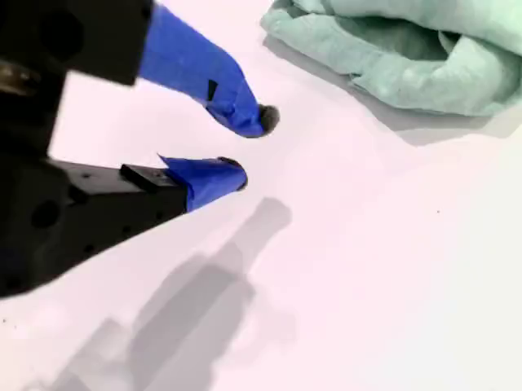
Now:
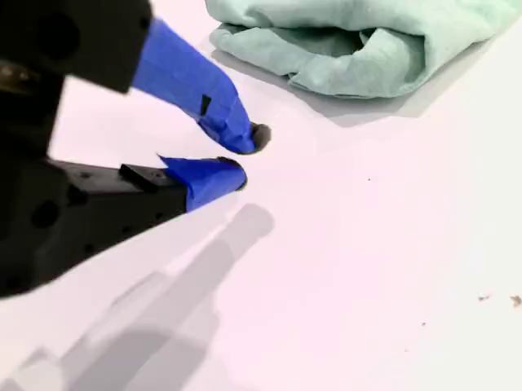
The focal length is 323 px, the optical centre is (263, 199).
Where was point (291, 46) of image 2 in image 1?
[355, 41]
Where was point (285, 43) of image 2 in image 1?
[348, 37]
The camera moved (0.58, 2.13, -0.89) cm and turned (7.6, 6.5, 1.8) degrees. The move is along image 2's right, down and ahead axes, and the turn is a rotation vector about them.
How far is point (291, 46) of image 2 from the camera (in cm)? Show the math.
In image 1: (355, 41)
Lens distortion: small
Without the rotation = (355, 41) rotated by (-7.6, -6.5, -1.8) degrees = (309, 92)
Shift in y = 92 - 46 = 46 px
Pixels from centre = 92 - 199 = -107 px
Depth = (focal length * move down - pixels from centre * move ahead) / shift = (323 * 2.13 - (-107) * (-0.89)) / 46 = (687.99 - 95.23) / 46 = 592.76 / 46 = 12.9 cm
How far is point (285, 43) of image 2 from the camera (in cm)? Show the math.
In image 1: (348, 37)
Lens distortion: small
Without the rotation = (348, 37) rotated by (-7.6, -6.5, -1.8) degrees = (302, 89)
Shift in y = 89 - 43 = 46 px
Pixels from centre = 89 - 199 = -110 px
Depth = (focal length * move down - pixels from centre * move ahead) / shift = (323 * 2.13 - (-110) * (-0.89)) / 46 = (687.99 - 97.9) / 46 = 590.09 / 46 = 12.8 cm
